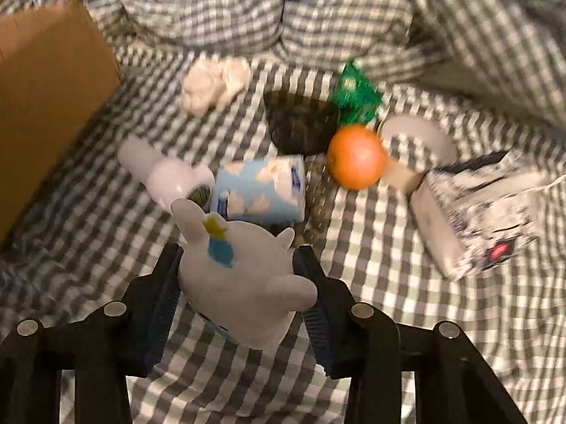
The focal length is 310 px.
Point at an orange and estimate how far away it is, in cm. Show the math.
Pixel: (355, 155)
Edges: (340, 127), (370, 186)
Apparent size = sqrt((370 - 340)^2 + (186 - 127)^2) = 66 px
Physical size ≈ 5.5 cm
Distance = focal length * physical size / apparent size = 310 * 5.5 / 66 = 25.8 cm
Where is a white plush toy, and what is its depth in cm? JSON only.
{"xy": [237, 277], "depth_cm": 8.7}
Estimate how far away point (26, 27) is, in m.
0.29
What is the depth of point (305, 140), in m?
0.28
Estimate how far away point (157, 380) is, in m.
0.17
